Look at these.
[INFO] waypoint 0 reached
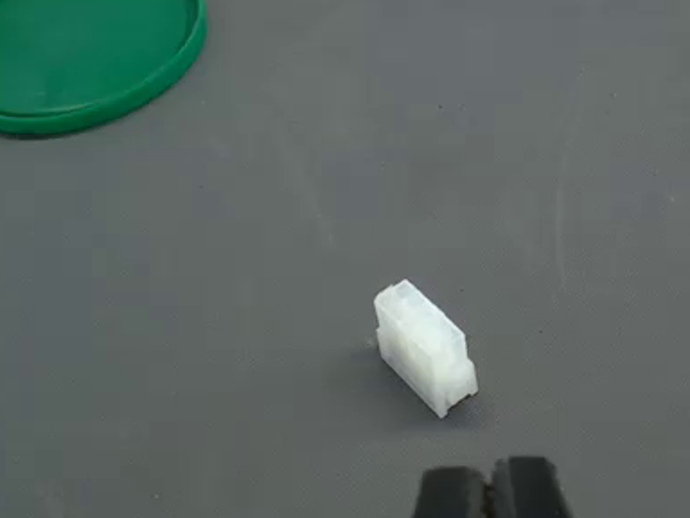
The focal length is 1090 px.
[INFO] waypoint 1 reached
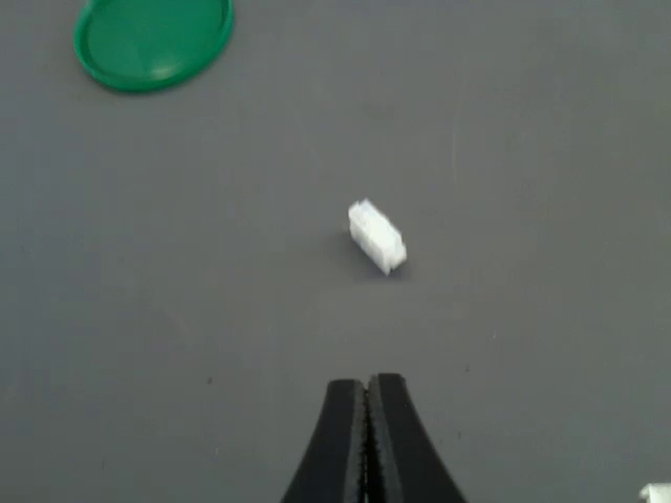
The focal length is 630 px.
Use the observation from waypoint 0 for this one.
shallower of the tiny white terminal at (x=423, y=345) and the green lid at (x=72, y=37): tiny white terminal
